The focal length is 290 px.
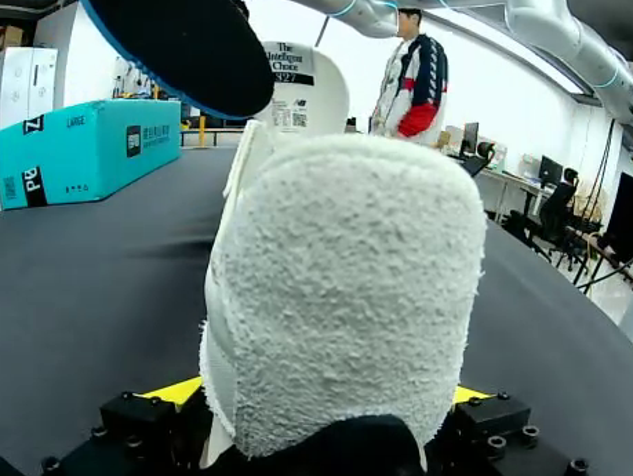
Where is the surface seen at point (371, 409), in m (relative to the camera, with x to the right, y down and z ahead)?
(0.012, 0.036, 0.053)

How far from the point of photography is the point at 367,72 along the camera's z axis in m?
2.817

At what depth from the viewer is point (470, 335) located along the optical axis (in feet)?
0.591

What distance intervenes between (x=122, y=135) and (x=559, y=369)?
2.061 ft

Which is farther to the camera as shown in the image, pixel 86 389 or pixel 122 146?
pixel 122 146

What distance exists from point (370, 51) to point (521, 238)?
2.656m

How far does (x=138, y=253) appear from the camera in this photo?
0.759 ft

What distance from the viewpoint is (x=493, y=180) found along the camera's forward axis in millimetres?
3424

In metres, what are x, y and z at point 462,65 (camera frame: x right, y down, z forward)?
(1.794, -2.216, 2.848)

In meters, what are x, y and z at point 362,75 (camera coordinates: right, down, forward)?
(0.489, -1.802, 2.823)

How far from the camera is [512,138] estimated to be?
325.5 centimetres

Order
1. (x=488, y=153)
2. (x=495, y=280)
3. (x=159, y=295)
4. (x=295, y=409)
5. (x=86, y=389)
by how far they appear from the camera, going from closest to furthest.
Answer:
(x=295, y=409)
(x=86, y=389)
(x=159, y=295)
(x=495, y=280)
(x=488, y=153)

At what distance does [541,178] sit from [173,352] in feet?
15.250

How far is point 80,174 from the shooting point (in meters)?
0.329

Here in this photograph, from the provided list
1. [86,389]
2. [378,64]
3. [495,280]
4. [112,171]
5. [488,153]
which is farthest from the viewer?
[378,64]

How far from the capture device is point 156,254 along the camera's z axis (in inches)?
9.16

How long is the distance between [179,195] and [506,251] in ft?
1.592

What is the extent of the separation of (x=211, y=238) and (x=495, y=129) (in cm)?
412.3

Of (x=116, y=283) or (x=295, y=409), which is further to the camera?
(x=116, y=283)

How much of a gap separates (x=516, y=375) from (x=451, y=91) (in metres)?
3.737

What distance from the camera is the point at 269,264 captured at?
0.053 metres

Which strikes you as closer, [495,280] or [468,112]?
[495,280]

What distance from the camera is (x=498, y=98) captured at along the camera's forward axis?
3028mm
